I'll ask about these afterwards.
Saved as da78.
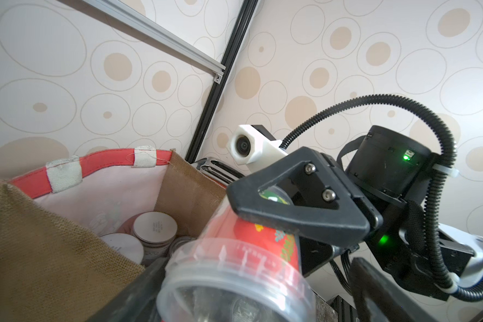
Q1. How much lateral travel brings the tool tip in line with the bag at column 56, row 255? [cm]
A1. 19.3 to the left

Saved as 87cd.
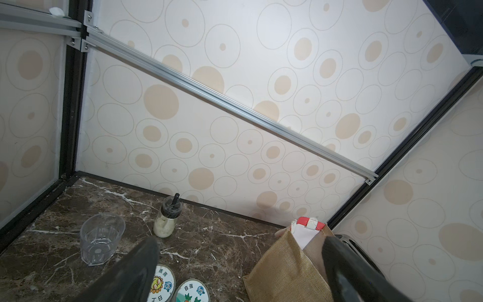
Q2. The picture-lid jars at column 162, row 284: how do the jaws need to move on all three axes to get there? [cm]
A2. 16.6 to the left, 31.9 down, 14.1 forward

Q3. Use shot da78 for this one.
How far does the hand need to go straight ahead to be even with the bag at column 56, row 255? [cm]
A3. 5.5

